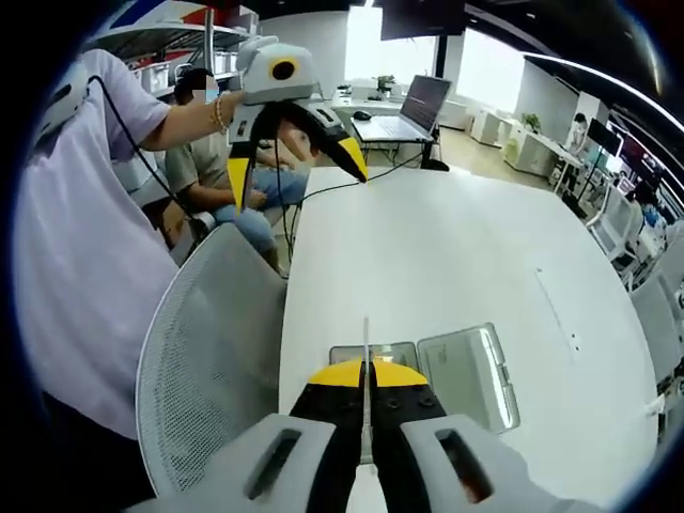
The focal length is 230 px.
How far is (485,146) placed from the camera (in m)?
3.640

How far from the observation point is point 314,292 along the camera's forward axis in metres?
0.393

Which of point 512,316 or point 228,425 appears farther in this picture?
point 512,316

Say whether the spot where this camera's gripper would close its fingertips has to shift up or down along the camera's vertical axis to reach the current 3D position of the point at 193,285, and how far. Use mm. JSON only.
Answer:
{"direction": "up", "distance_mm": 23}

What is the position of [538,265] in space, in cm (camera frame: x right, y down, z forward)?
(48.1, 1.2, 46.5)

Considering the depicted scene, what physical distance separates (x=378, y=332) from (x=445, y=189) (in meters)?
0.536

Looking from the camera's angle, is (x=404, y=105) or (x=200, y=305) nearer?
(x=200, y=305)

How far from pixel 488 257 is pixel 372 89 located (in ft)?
8.556

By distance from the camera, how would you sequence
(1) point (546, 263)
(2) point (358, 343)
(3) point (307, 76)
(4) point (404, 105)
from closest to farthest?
(3) point (307, 76)
(2) point (358, 343)
(1) point (546, 263)
(4) point (404, 105)

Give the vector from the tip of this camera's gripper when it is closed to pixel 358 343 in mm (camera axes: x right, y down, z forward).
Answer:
(-11, 72, 206)

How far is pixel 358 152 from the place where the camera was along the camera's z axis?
0.667 feet

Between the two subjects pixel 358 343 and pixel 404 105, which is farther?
pixel 404 105

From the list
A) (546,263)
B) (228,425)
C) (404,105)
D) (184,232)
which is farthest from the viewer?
(184,232)

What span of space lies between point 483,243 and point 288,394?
20.97 inches

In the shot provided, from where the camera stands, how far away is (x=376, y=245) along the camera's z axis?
480 millimetres

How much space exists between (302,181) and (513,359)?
116.2 centimetres

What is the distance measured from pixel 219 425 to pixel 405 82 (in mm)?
4679

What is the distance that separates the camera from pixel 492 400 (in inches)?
8.45

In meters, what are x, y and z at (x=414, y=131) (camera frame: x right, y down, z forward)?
(0.217, -0.504, 0.759)

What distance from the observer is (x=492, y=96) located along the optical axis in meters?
3.148

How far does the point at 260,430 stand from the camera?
5.1cm

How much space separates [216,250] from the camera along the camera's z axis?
0.273 metres

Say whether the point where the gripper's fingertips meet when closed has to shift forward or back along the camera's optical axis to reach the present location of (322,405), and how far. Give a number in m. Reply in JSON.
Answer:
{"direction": "back", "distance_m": 0.058}

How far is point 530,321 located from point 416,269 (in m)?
0.278

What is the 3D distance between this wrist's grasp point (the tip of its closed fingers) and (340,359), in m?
0.172

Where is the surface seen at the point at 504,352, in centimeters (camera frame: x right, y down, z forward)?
(26.2, 16.3, 31.8)

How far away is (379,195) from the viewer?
2.017 feet
